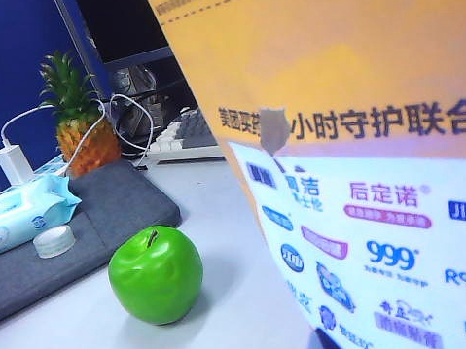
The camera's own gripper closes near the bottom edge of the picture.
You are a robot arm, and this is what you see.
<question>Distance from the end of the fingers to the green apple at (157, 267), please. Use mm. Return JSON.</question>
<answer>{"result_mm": 268}</answer>
